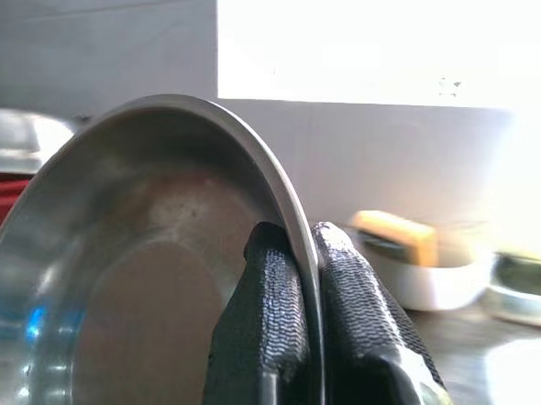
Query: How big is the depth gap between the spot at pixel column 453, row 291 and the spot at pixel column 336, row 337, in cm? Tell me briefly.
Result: Depth difference is 25 cm.
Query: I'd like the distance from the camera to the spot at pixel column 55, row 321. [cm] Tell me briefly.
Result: 17 cm or so.
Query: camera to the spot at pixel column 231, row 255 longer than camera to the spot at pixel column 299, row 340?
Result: Yep
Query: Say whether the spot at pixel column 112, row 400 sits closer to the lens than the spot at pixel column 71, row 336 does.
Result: Yep
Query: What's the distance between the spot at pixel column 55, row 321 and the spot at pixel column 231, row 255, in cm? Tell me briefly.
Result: 10 cm or so.
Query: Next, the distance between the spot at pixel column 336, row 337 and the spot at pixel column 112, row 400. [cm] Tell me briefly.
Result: Estimated: 12 cm.
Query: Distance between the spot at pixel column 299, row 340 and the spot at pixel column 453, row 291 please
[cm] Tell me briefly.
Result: Straight line: 30 cm.
